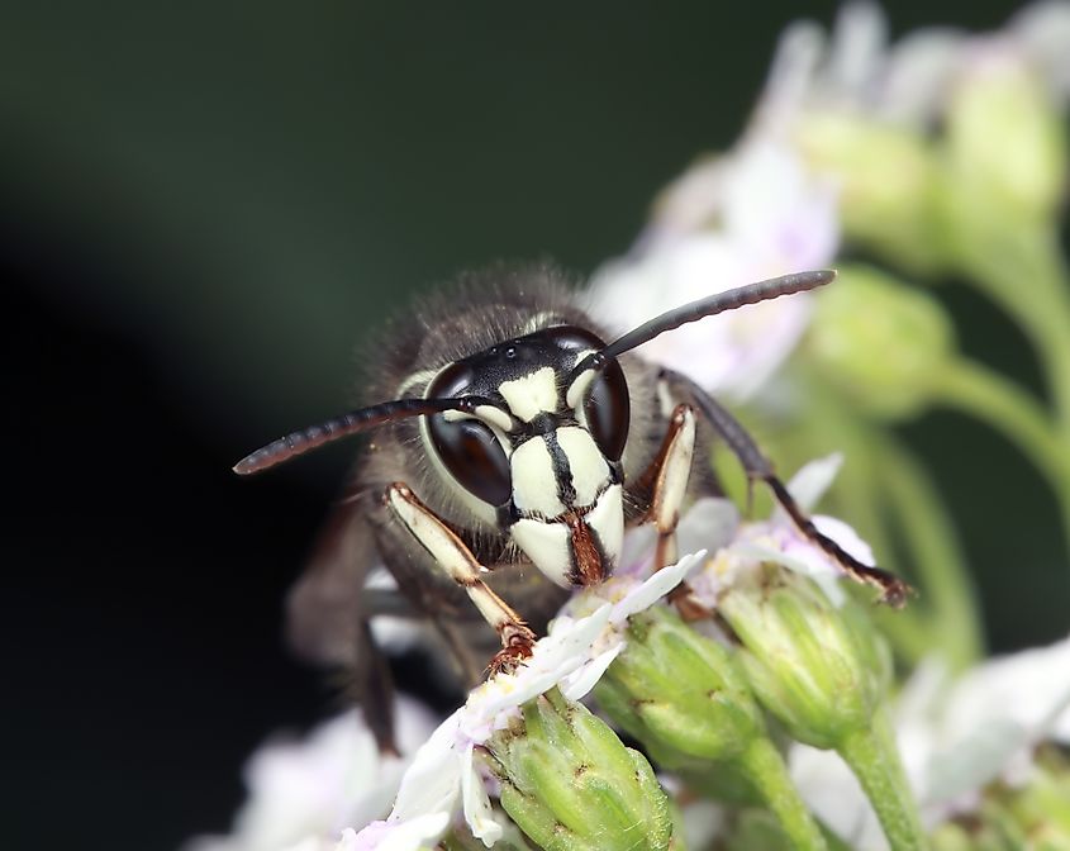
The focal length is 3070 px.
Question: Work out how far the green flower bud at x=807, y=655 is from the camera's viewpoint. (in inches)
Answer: Roughly 2.6 in.

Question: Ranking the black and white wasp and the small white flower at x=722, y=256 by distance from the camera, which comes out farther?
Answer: The small white flower.

